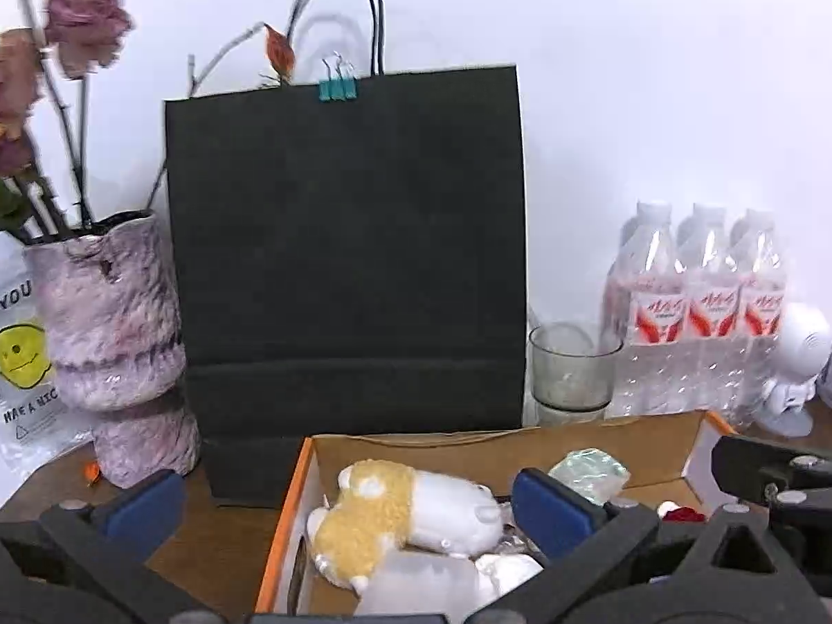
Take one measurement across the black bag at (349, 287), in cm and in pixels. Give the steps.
True span ≈ 24.7 cm
Edges: (181, 304), (525, 271)
Span in the image = sqrt((525 - 181)^2 + (304 - 271)^2) = 346 px
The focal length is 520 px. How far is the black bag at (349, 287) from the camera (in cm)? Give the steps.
Distance = focal length * true span / span in the image = 520 * 24.7 / 346 = 37.1 cm
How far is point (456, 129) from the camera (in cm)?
31.0
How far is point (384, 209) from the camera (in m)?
0.338
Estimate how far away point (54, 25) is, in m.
0.236
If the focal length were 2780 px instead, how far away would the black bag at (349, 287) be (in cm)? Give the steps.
Distance = focal length * true span / span in the image = 2780 * 24.7 / 346 = 198.5 cm
